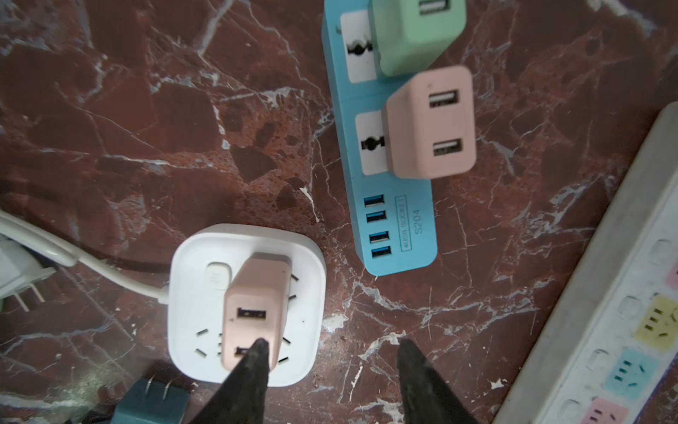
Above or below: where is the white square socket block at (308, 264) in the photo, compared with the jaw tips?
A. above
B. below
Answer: A.
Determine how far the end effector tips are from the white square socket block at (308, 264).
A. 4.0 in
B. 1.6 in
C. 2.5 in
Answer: C.
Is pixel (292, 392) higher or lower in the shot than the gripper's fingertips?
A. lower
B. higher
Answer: A.
